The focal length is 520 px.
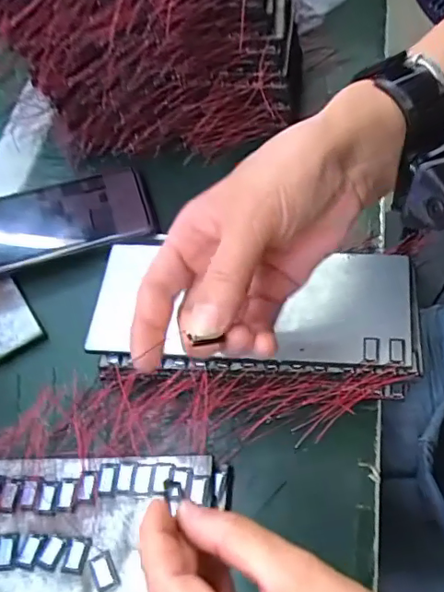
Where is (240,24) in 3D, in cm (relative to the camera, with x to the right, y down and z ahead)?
(1.6, -18.5, 38.1)

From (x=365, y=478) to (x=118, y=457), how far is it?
15.2 centimetres

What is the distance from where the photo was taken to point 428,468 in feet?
1.395

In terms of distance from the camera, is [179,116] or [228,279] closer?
[228,279]

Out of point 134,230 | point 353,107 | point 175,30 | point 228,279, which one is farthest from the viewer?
point 134,230

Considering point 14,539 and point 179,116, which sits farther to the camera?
point 179,116

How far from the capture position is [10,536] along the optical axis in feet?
1.003

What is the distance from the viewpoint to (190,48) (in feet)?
1.286

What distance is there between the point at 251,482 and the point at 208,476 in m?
0.029

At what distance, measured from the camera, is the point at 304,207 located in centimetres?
24.8

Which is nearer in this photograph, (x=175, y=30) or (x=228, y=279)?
(x=228, y=279)

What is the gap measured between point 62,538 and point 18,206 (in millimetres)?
256

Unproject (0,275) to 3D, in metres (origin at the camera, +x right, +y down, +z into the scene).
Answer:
(-0.161, -0.013, 0.416)

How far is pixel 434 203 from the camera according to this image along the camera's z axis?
0.261 m

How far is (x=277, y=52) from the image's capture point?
39.7cm

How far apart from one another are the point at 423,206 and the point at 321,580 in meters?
0.187

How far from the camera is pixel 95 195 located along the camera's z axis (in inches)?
17.50

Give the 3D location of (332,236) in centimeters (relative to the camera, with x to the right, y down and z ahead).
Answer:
(5.9, -3.1, 27.5)

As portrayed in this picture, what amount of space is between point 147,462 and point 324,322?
138mm

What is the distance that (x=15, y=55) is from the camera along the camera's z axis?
0.416 metres

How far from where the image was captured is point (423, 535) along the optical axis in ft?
1.346

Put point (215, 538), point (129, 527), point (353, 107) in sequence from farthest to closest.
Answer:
point (129, 527)
point (353, 107)
point (215, 538)

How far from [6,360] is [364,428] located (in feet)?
0.826
